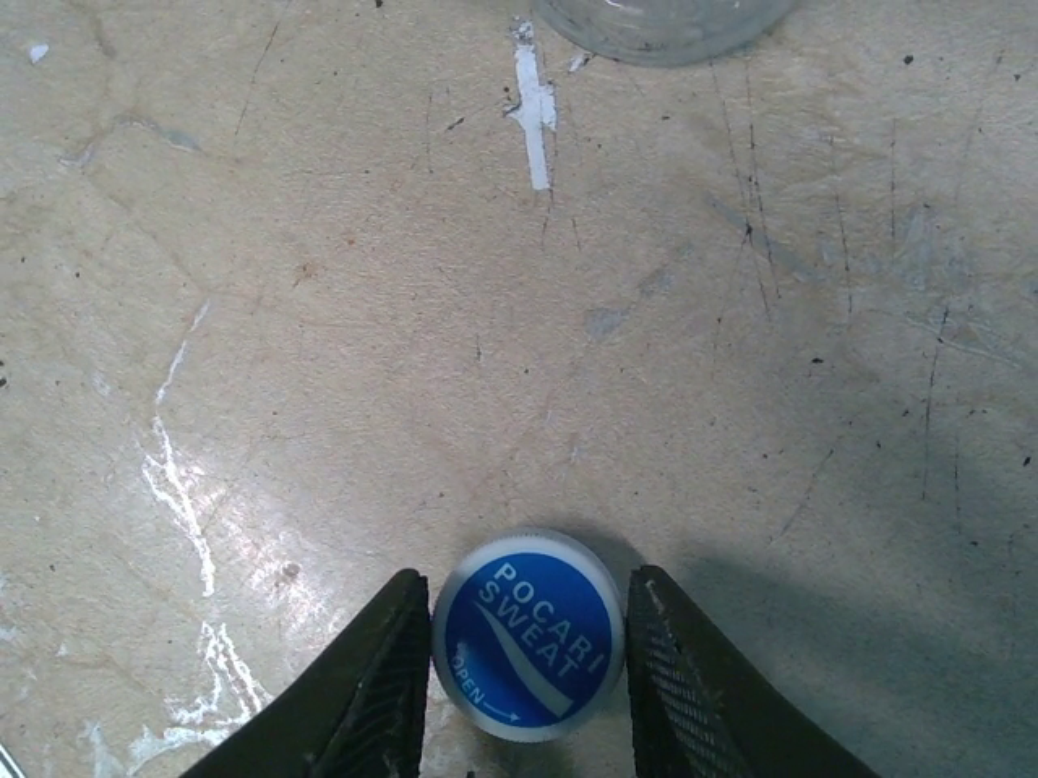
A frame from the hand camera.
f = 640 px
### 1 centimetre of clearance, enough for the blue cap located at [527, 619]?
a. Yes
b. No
b

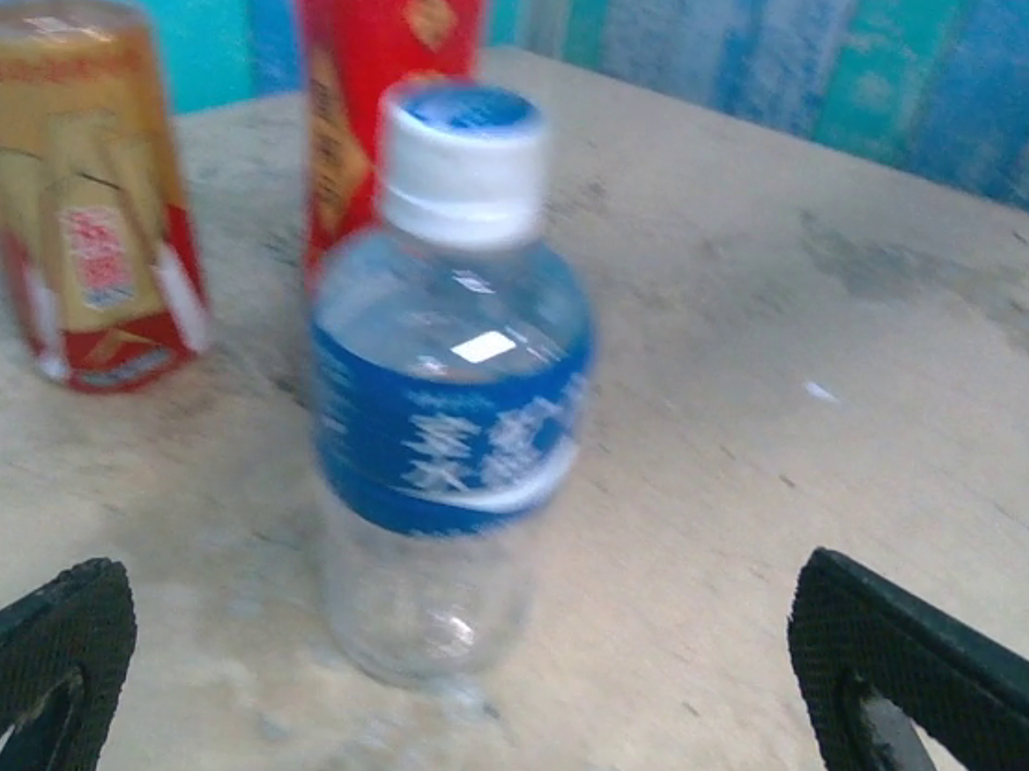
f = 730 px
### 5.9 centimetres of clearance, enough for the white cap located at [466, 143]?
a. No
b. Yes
b

